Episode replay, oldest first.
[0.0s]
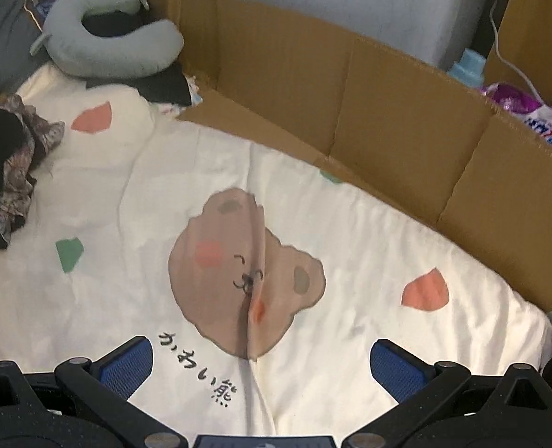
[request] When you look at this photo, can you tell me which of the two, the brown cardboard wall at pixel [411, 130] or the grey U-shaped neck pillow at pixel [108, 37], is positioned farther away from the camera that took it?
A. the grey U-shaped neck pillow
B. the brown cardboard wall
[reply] A
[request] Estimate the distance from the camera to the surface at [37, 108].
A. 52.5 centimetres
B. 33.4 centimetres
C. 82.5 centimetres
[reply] A
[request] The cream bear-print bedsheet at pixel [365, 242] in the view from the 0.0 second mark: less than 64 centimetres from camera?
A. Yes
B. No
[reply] A
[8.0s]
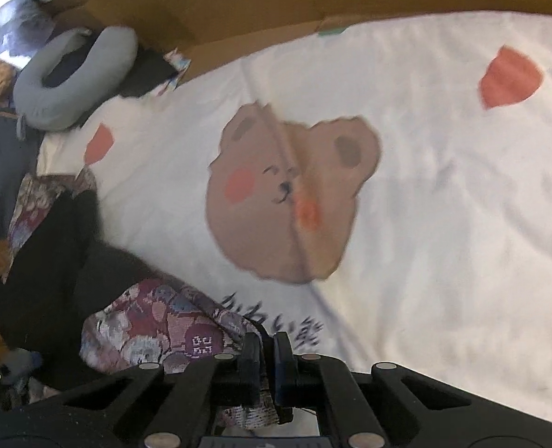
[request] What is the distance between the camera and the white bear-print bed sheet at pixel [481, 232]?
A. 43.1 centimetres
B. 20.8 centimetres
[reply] B
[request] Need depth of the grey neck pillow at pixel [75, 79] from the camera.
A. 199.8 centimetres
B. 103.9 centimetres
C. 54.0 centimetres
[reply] C
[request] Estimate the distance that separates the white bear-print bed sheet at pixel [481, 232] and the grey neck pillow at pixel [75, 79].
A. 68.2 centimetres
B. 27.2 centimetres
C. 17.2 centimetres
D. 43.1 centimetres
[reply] A
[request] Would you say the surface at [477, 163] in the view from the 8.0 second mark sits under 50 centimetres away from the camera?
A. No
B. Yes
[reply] B
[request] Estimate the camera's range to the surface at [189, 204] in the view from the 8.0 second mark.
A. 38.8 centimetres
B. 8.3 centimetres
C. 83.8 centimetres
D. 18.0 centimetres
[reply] A
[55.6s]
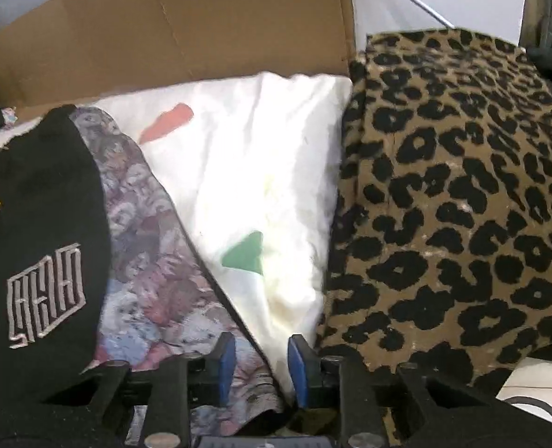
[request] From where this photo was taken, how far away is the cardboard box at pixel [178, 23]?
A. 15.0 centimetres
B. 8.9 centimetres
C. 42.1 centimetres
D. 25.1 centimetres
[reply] C
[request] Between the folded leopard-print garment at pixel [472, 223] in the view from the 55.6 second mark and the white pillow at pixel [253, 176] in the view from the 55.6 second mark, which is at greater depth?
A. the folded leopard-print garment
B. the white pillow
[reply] B
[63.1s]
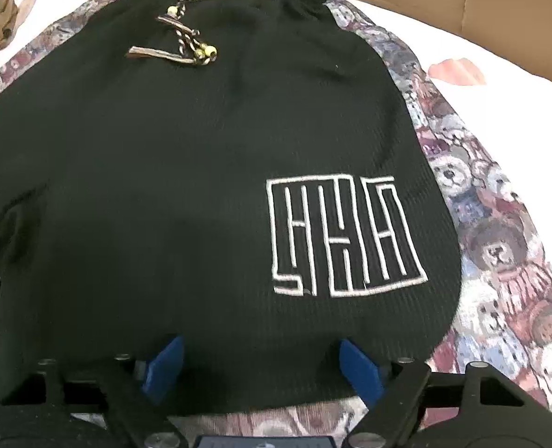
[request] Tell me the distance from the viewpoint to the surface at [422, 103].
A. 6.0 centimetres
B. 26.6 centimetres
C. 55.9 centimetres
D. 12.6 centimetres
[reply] B
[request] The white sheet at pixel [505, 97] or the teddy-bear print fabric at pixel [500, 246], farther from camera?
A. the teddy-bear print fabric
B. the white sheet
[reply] B
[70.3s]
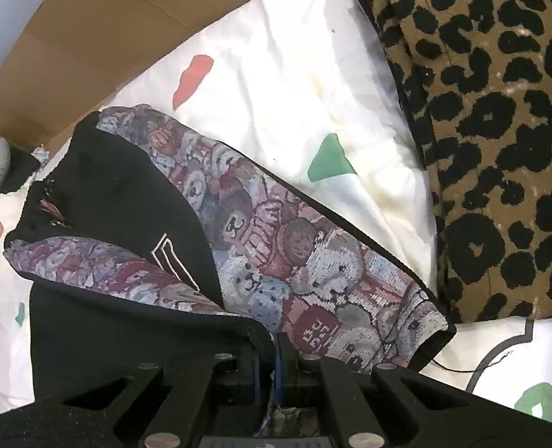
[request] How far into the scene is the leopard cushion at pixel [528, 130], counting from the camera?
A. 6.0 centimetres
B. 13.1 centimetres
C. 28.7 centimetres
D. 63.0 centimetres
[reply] B
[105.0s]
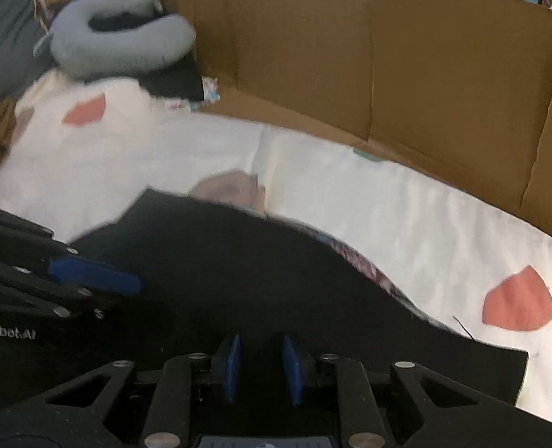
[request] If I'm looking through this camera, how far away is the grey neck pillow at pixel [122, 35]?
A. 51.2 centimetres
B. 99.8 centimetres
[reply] A
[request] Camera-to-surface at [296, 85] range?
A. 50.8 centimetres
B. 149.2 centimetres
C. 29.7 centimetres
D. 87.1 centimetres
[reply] A
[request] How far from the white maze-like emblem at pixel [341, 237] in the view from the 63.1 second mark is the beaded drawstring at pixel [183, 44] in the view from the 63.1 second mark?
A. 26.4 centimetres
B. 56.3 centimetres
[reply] A
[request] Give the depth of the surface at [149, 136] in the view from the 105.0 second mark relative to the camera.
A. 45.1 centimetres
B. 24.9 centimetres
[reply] A
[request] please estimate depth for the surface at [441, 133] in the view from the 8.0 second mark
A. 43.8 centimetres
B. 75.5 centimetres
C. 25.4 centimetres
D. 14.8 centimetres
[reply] C
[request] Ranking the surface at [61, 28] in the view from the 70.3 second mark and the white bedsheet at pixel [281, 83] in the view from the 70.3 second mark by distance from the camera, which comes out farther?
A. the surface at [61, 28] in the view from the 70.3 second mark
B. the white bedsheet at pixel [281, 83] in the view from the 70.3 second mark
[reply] A
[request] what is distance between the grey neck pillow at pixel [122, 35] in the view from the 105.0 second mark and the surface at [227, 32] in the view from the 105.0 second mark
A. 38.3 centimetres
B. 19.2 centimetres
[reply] B
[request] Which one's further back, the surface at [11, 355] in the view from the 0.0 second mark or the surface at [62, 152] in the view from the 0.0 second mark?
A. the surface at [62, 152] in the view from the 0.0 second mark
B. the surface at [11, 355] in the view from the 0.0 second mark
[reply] A
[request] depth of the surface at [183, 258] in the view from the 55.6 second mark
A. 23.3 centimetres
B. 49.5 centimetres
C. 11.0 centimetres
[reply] A
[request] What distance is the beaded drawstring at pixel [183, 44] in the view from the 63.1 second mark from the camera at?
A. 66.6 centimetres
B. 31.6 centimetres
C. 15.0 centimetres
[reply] B
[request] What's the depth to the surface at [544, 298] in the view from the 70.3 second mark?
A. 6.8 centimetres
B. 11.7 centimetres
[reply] B
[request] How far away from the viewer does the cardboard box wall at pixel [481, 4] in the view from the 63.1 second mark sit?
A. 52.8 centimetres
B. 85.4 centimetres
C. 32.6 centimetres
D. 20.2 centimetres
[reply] C
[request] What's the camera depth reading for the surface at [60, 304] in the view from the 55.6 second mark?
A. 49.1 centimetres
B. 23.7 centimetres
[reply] B
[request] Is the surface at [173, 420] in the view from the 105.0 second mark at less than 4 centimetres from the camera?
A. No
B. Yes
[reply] A
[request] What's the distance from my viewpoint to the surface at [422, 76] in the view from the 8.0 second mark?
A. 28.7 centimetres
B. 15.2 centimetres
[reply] A
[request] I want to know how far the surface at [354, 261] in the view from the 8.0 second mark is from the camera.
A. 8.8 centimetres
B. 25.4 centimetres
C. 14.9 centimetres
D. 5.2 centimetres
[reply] B
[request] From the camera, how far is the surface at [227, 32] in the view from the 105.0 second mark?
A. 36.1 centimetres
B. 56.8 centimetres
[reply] B
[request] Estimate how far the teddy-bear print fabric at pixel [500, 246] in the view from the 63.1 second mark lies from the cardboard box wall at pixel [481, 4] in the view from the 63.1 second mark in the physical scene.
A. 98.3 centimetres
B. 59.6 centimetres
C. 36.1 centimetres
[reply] C
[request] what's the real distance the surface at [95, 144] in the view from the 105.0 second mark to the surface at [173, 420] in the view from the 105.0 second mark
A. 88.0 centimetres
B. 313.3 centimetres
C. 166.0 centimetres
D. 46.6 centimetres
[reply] D
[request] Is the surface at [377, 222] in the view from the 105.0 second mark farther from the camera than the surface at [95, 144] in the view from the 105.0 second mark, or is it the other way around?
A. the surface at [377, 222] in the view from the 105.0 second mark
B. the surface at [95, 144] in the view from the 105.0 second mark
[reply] B
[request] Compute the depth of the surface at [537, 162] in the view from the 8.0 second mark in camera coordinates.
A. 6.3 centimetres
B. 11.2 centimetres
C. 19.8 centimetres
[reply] C
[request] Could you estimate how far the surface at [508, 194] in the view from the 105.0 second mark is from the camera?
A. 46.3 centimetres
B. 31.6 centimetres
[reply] B
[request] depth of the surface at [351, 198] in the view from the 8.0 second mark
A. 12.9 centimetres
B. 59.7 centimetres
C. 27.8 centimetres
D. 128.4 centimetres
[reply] C
